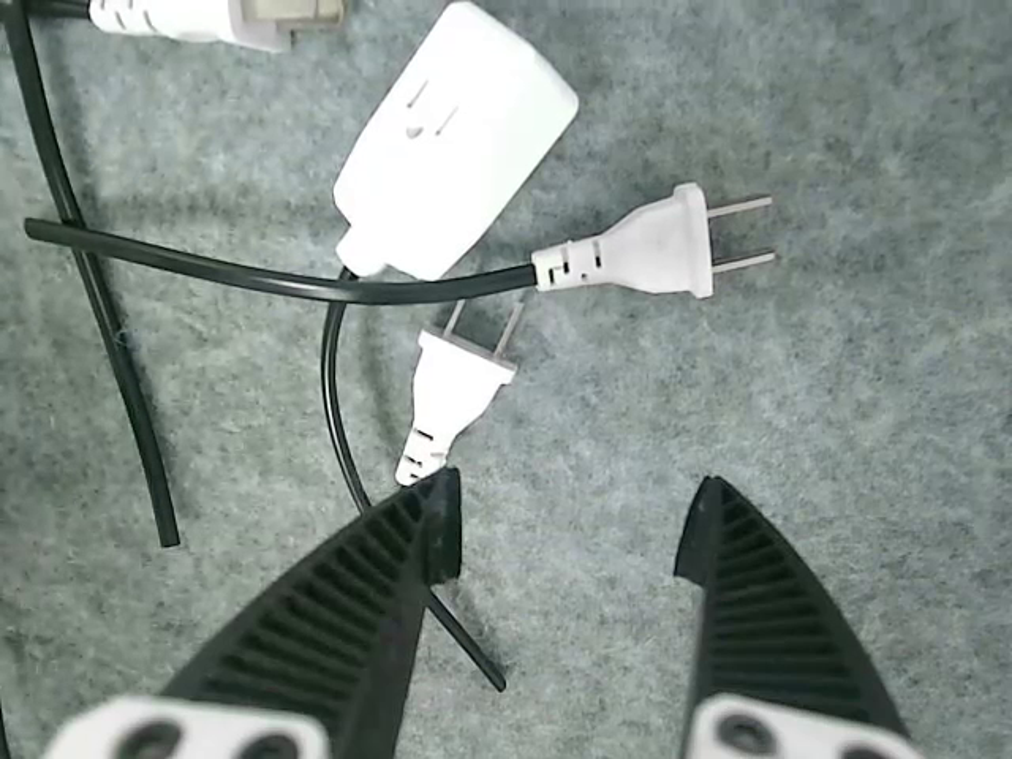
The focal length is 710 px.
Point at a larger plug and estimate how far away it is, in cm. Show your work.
Location: (641, 253)
Edge pixels: (648, 292), (652, 202)
Size in pixels = sqrt((652 - 648)^2 + (292 - 202)^2) = 90 px
Physical size ≈ 2.0 cm
Depth = focal length * physical size / size in pixels = 710 * 2.0 / 90 = 15.8 cm
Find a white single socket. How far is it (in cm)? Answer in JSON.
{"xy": [456, 135], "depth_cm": 13.7}
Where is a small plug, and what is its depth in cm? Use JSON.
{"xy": [454, 385], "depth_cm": 16.8}
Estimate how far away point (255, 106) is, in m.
0.166
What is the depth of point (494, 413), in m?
0.182
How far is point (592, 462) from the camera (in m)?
0.184
